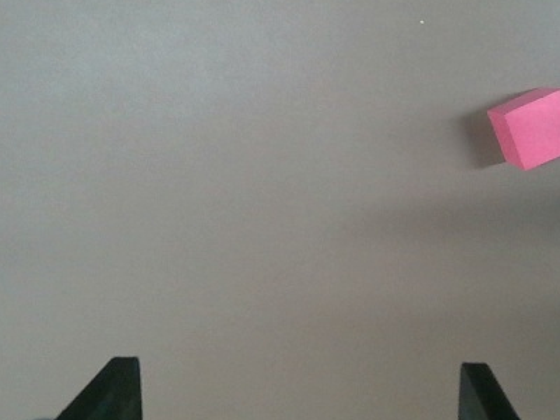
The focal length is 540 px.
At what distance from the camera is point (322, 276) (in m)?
0.61

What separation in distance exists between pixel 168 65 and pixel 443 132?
0.966ft

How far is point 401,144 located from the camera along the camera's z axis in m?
0.56

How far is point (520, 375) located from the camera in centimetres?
60.7

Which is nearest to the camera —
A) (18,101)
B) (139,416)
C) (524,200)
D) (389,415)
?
(139,416)

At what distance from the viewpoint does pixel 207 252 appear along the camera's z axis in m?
0.61

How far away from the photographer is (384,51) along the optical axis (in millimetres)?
542

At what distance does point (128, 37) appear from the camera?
0.57m

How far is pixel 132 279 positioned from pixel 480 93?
0.43m

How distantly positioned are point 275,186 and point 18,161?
279mm

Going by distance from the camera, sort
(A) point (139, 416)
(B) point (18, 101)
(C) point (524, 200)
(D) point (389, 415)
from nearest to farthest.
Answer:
1. (A) point (139, 416)
2. (C) point (524, 200)
3. (B) point (18, 101)
4. (D) point (389, 415)

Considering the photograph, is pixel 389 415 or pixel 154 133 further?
pixel 389 415

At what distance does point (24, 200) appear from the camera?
62.3 centimetres

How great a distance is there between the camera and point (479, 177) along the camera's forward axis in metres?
0.56

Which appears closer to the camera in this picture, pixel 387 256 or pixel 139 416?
pixel 139 416

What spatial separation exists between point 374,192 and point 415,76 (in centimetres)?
12.9

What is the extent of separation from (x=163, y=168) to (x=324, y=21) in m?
0.23

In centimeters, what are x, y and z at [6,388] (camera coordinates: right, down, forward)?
(-32.2, 21.1, 68.4)

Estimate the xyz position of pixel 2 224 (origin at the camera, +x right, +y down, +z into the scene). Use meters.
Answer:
(-0.306, 0.015, 0.632)

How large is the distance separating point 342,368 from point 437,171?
0.25 m

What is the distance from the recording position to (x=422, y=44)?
536mm

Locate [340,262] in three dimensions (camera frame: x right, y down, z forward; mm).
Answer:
(68, 58, 599)

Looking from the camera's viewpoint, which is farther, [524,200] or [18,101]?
[18,101]
